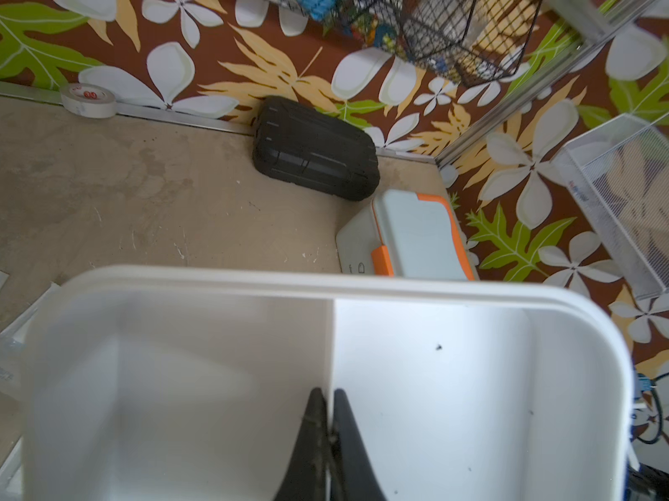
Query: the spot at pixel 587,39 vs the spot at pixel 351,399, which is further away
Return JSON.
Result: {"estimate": "spot at pixel 587,39"}
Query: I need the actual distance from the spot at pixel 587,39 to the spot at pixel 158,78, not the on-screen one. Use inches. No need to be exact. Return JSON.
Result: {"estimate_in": 31}
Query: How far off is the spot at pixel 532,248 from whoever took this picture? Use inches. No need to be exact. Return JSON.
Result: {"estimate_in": 27}
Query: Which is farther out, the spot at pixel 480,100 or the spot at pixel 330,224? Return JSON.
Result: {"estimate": "spot at pixel 480,100"}
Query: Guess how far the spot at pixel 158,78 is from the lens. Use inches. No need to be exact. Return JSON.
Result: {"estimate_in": 17}
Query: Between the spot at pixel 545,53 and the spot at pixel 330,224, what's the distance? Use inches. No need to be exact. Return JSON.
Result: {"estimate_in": 22}
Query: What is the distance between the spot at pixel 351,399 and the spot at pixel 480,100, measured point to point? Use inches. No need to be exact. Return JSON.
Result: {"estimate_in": 31}
